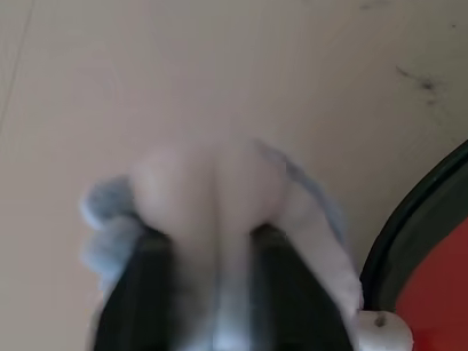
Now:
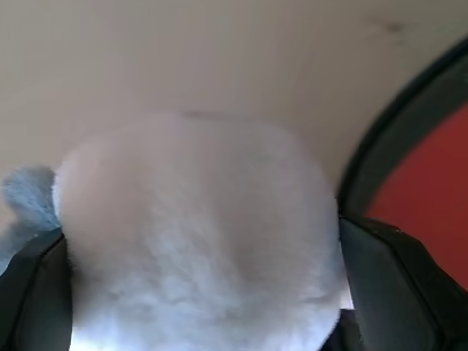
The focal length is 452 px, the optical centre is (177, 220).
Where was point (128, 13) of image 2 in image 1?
[146, 55]
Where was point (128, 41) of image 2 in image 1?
[146, 86]
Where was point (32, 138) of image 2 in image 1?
[57, 182]
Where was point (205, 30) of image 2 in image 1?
[221, 79]
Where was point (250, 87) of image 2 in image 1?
[267, 144]
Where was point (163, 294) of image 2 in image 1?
out of view
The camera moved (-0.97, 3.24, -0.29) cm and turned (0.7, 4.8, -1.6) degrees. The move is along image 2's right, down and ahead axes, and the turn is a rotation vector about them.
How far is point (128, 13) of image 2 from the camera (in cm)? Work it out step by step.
Match in image 1: (146, 55)
Lens distortion: small
Corrected for the turn = (146, 55) rotated by (-0.7, -4.8, 1.6) degrees = (112, 58)
Parallax in y = 58 - 13 = 45 px
Pixels from centre = 58 - 220 = -162 px
Depth = (focal length × move down - pixels from centre × move ahead) / parallax = (452 × 3.24 - (-162) × (-0.29)) / 45 = (1464.48 - 46.98) / 45 = 1417.5 / 45 = 31.5 cm
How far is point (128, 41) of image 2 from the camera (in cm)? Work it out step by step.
Match in image 1: (146, 86)
Lens distortion: small
Corrected for the turn = (146, 86) rotated by (-0.7, -4.8, 1.6) degrees = (112, 89)
Parallax in y = 89 - 41 = 48 px
Pixels from centre = 89 - 220 = -131 px
Depth = (focal length × move down - pixels from centre × move ahead) / parallax = (452 × 3.24 - (-131) × (-0.29)) / 48 = (1464.48 - 37.99) / 48 = 1426.49 / 48 = 29.7 cm
